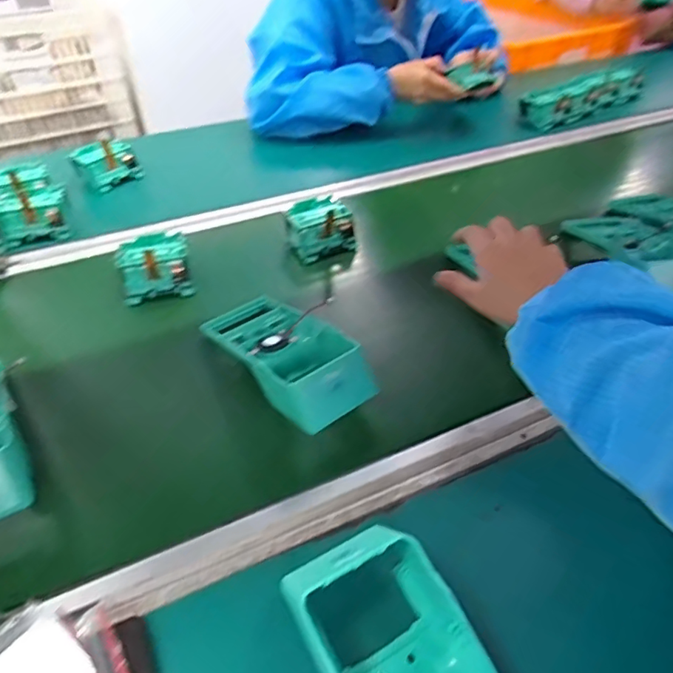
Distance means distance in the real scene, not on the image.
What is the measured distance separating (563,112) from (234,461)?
789 millimetres

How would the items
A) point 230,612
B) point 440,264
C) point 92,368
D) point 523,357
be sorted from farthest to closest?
point 440,264 > point 92,368 > point 523,357 > point 230,612

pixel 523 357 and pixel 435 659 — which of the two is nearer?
pixel 435 659

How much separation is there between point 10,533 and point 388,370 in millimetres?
462

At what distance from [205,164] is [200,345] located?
48.4 centimetres

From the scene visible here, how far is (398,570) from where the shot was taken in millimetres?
360

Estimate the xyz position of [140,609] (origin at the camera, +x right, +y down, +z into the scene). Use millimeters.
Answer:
(-129, 180, 360)

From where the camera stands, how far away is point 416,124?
0.91 m

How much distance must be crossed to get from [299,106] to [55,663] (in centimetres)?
79.7

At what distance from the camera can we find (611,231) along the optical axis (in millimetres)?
667

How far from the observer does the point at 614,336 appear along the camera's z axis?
371mm

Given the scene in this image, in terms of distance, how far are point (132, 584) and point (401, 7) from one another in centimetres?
101.8

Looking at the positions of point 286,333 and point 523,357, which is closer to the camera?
point 523,357

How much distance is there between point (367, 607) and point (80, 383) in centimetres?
33.5

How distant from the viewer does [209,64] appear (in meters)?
1.24

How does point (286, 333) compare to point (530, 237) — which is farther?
point (286, 333)

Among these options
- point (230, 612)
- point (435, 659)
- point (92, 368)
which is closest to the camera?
point (435, 659)

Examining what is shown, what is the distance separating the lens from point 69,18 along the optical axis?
1.42 metres

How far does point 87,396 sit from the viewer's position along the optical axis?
504mm

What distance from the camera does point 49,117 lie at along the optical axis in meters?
1.38

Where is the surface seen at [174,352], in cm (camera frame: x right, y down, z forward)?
(-16.2, 1.6, 54.7)

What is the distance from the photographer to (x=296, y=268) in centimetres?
67.3

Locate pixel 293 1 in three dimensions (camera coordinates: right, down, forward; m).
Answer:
(-0.069, -0.542, 0.881)
